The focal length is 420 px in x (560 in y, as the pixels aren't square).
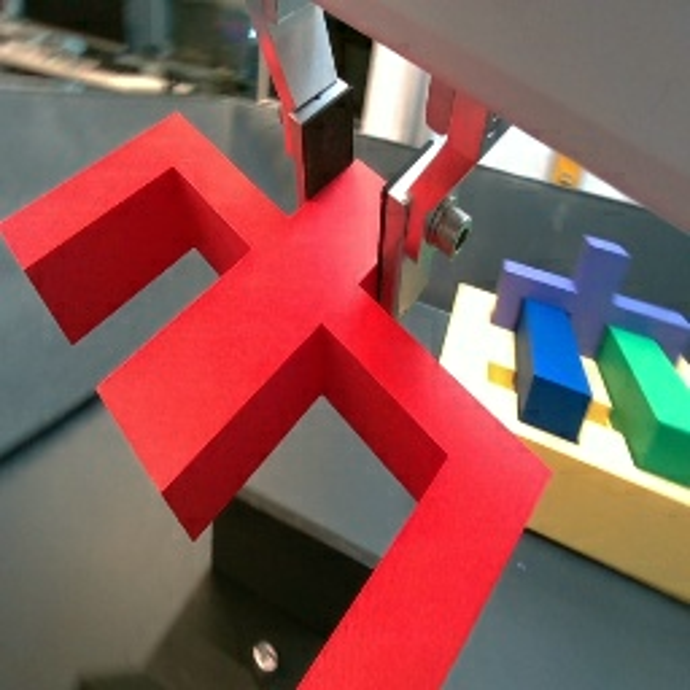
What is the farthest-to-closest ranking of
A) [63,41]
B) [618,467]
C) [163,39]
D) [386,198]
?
1. [163,39]
2. [63,41]
3. [618,467]
4. [386,198]

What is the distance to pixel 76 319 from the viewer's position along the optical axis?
14.7 centimetres

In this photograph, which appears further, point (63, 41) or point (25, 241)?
point (63, 41)

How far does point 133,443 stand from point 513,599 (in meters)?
0.234

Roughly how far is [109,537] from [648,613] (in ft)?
1.060

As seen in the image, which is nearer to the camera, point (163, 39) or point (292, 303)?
point (292, 303)

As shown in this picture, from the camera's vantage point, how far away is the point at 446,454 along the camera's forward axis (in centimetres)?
10.2

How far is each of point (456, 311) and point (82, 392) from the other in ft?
1.078

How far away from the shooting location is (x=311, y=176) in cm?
13.7

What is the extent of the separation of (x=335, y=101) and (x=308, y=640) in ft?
0.590

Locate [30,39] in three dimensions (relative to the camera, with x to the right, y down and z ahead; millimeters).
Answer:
(-1564, -1170, 2131)

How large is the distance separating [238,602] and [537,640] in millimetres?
164

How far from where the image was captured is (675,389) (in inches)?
11.45

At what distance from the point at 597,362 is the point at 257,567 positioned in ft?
1.102

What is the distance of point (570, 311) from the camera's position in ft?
1.256

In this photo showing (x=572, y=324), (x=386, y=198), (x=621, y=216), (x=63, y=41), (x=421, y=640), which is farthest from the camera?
(x=63, y=41)

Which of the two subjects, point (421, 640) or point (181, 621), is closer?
point (421, 640)

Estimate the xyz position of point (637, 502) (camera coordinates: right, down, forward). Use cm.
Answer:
(18.6, 7.4, 25.8)

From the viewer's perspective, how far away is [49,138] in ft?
1.153

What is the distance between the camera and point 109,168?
144 mm

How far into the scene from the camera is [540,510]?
282mm

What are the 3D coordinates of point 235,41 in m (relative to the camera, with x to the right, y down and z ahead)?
(-0.648, -1.449, 2.661)

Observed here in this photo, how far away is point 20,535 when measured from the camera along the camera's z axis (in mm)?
225
